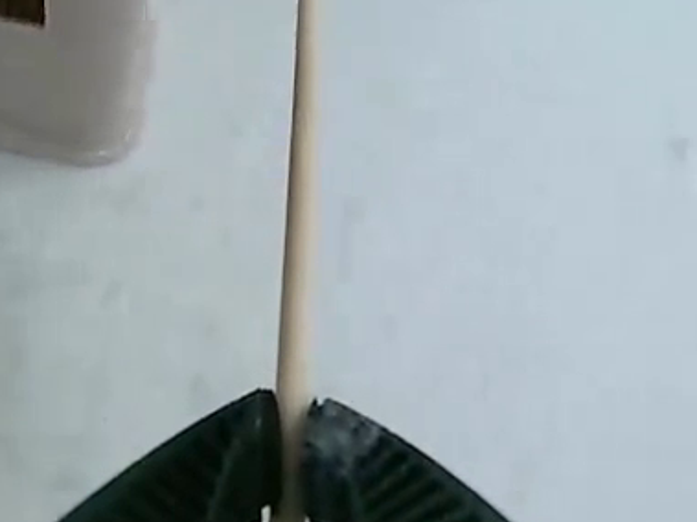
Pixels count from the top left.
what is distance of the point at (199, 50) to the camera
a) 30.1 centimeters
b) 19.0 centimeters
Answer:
a
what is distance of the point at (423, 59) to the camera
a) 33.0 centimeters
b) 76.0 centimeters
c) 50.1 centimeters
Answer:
a
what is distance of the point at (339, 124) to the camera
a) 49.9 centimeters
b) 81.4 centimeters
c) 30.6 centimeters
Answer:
c
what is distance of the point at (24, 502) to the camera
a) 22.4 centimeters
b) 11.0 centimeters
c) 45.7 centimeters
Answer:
a
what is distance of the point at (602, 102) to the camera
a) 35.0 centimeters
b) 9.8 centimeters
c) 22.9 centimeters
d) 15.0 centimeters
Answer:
a
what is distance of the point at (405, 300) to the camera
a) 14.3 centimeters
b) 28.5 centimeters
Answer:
b
